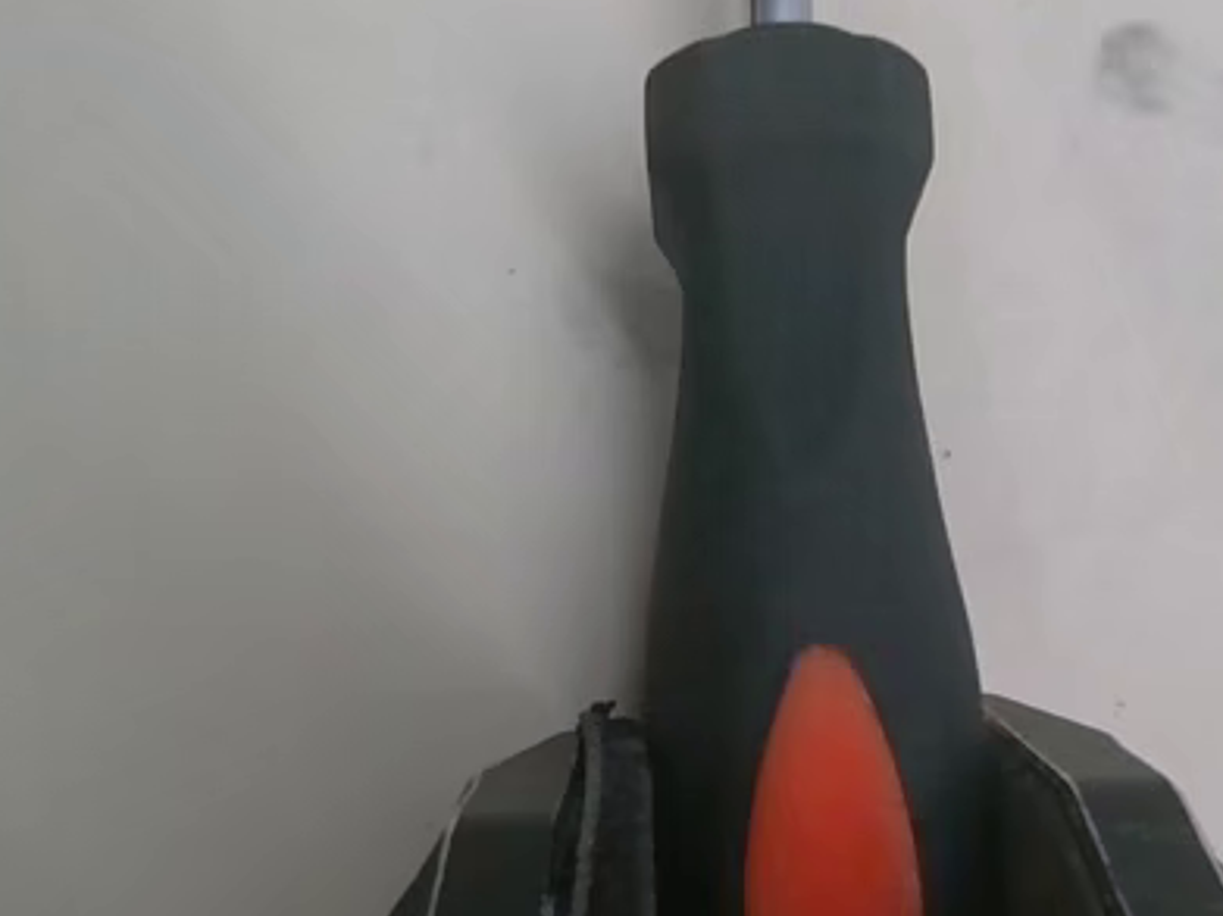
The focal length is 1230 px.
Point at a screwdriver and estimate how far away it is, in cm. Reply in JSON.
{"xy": [814, 720], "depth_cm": 7.8}
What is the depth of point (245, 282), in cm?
10.3
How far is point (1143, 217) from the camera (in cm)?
11.0
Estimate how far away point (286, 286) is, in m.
0.10
